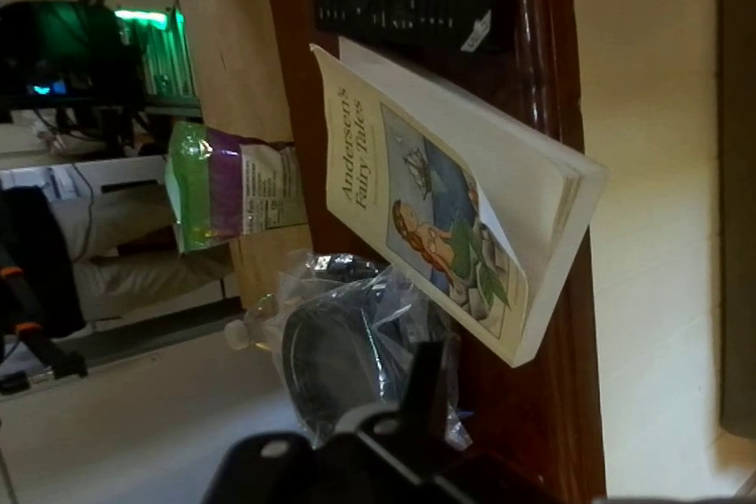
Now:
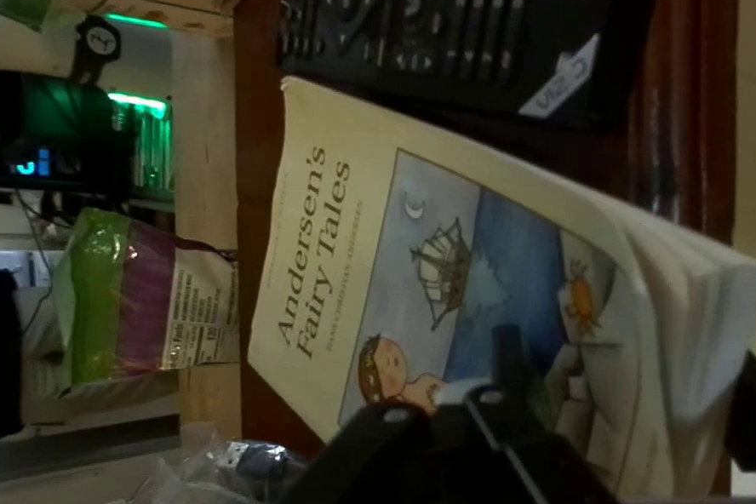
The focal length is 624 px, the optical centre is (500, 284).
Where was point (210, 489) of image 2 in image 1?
[315, 281]
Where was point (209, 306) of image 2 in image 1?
[269, 185]
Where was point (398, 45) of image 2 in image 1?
[393, 15]
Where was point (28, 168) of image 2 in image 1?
[44, 87]
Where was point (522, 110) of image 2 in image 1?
[462, 48]
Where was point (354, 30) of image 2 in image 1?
[365, 5]
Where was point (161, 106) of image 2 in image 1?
[162, 18]
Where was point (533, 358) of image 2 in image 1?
moved
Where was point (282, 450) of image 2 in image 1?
[351, 256]
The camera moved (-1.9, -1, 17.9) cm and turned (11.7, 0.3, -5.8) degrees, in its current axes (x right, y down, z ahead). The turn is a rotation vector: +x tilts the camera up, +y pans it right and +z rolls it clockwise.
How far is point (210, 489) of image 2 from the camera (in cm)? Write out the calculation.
Same point in image 1: (315, 281)
Lens distortion: small
Without the rotation = (315, 281) rotated by (-11.7, -0.3, 5.8) degrees = (303, 391)
Disparity in y = 391 − 489 = -98 px
Pixels from centre = 391 − 284 = 107 px
Depth = (focal length × move down − pixels from centre × move ahead) ÷ disparity = (624 × (-1) − 107 × 17.9) ÷ (-98) = (-624 − 1915.3) ÷ (-98) = -2539.3 ÷ (-98) = 25.9 cm
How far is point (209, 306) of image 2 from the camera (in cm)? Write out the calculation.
Same point in image 1: (269, 185)
Lens distortion: small
Without the rotation = (269, 185) rotated by (-11.7, -0.3, 5.8) degrees = (273, 290)
Disparity in x = 273 − 209 = 64 px
Pixels from centre = 273 − 500 = -227 px
Depth = (focal length × move right − pixels from centre × move ahead) ÷ disparity = (624 × (-1.9) − (-227) × 17.9) ÷ 64 = (-1185.6 − (-4063.3)) ÷ 64 = 2877.7 ÷ 64 = 45.0 cm
